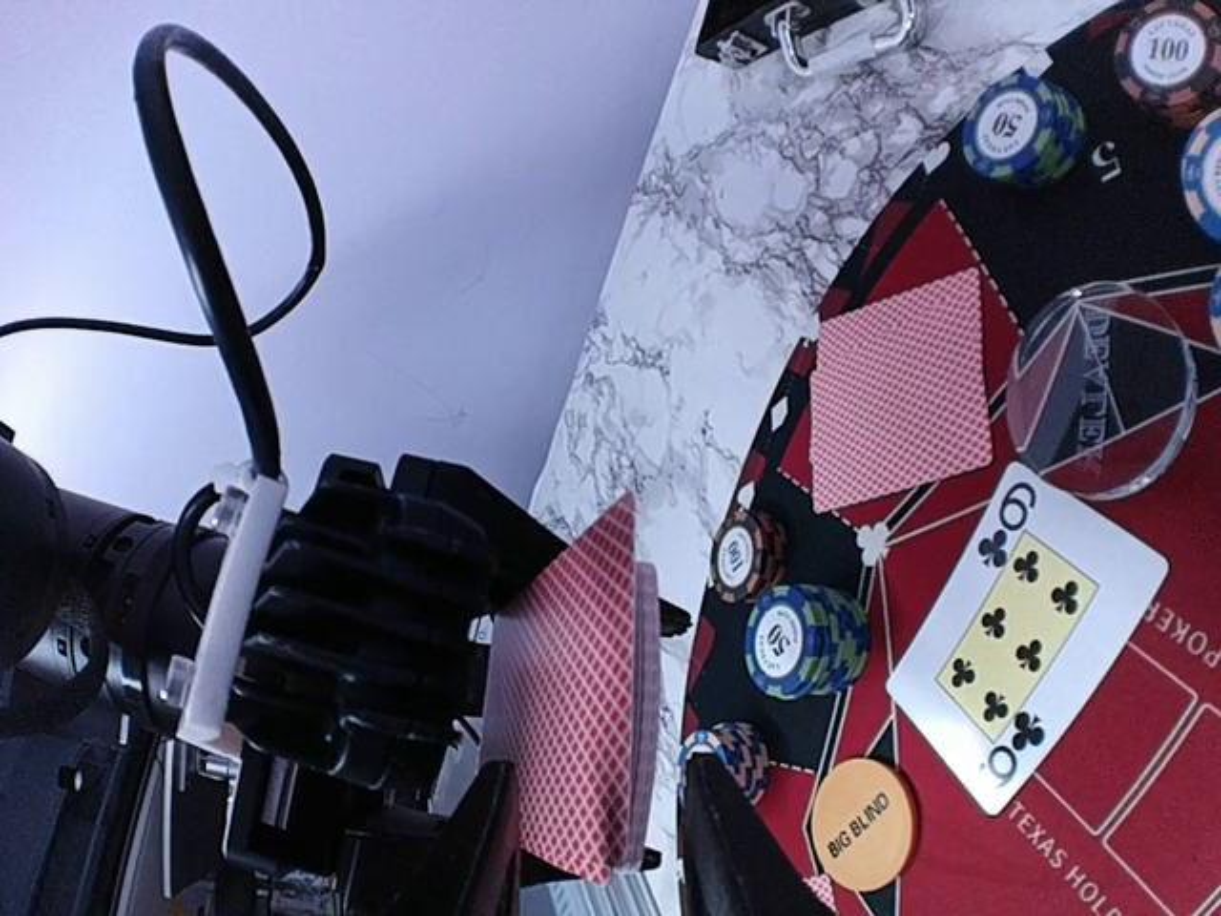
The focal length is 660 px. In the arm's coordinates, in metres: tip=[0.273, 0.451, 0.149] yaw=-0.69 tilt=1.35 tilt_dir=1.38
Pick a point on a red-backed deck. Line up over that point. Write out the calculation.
Red-backed deck: pixel (573, 707)
Going straight down, the gripper lands at: (1041, 746)
Offset right in the image ~ -0.018 m
Offset up in the image ~ 0.017 m
Image right, in the arm's axes = (cos(yaw), sin(yaw)) = (cos(-0.69), sin(-0.69)) = (0.771, -0.637)
Image up, in the arm's axes = (-sin(yaw), cos(yaw)) = (0.637, 0.771)
Move = offset right * image right + offset up * image up = -0.018 * (0.771, -0.637) + 0.017 * (0.637, 0.771) = (-0.003, 0.025) m
Goal = tip + move = (0.273, 0.451) + (-0.003, 0.025) = (0.270, 0.476) m
Length of the move = sqrt((-0.003)**2 + 0.025**2) = 0.025 m
Already lined up (within 0.02 m)? 0.025 >= 0.02, so no
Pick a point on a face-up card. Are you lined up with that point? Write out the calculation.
Face-up card: pixel (1031, 621)
Going straight down, the gripper lands at: (1041, 746)
Offset right in the image ~ 0.006 m
Offset up in the image ~ 0.036 m
Image right, in the arm's axes = (cos(yaw), sin(yaw)) = (cos(-0.69), sin(-0.69)) = (0.771, -0.637)
Image up, in the arm's axes = (-sin(yaw), cos(yaw)) = (0.637, 0.771)
Move = offset right * image right + offset up * image up = 0.006 * (0.771, -0.637) + 0.036 * (0.637, 0.771) = (0.028, 0.024) m
Goal = tip + move = (0.273, 0.451) + (0.028, 0.024) = (0.301, 0.475) m
Length of the move = sqrt(0.028**2 + 0.024**2) = 0.037 m
Lined up (within 0.02 m)? 0.037 >= 0.02, so no
